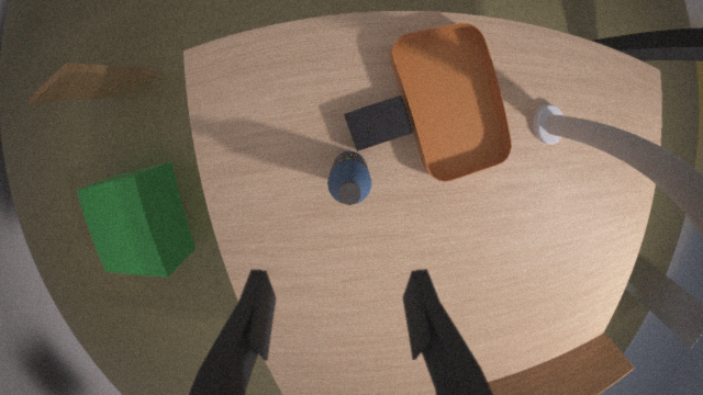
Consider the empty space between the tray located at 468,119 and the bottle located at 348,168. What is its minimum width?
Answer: 10.3 cm
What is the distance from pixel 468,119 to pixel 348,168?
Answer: 27.8 cm
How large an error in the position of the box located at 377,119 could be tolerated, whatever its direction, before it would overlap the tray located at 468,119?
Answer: 0.6 cm
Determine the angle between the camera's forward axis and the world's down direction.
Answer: 18°
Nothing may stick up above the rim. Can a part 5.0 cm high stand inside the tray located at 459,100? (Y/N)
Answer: N
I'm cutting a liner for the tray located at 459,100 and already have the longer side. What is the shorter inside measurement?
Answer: 18.3 cm
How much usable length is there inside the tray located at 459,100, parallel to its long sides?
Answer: 27.8 cm
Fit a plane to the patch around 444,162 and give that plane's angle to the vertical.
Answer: 90°
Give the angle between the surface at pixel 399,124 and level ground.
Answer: 0°
